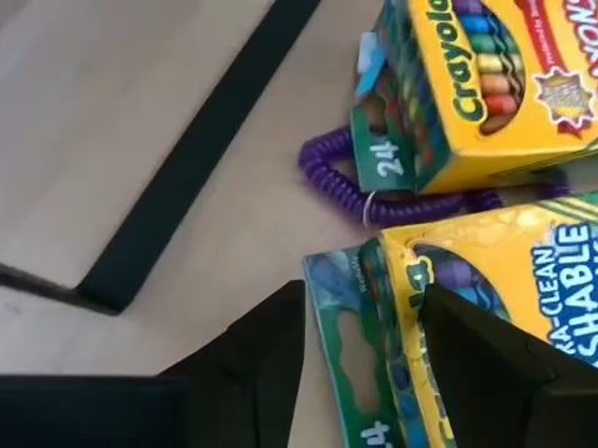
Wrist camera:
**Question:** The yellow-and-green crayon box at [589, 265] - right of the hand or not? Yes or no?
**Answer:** Yes.

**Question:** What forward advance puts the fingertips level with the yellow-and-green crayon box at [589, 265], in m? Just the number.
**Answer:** 0.012

